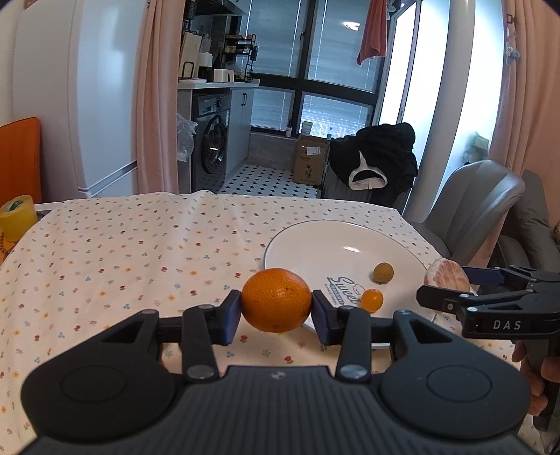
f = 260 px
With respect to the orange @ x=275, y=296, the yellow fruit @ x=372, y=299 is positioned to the right in the frame.
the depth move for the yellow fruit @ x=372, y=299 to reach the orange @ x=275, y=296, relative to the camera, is closer
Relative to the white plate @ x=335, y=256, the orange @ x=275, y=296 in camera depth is closer.
